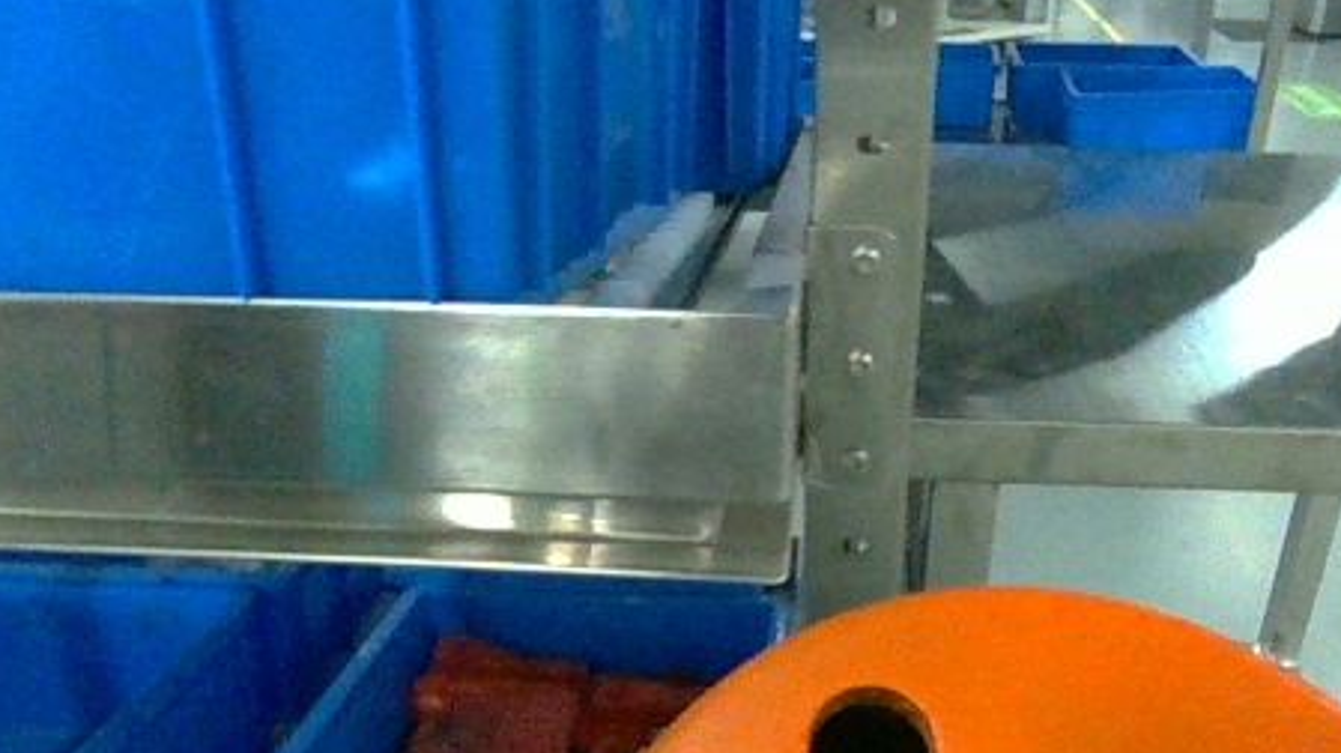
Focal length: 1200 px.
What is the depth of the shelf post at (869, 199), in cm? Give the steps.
Actual size ≈ 4.9 cm
Opposite edges: (810, 197), (926, 202)
Apparent size = √((926 - 810)² + (202 - 197)²) = 116 px
Distance from the camera = focal length × actual size / apparent size = 1200 × 4.9 / 116 = 50.7 cm
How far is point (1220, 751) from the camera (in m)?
0.085
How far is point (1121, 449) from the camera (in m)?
0.646
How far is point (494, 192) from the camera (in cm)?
40.2
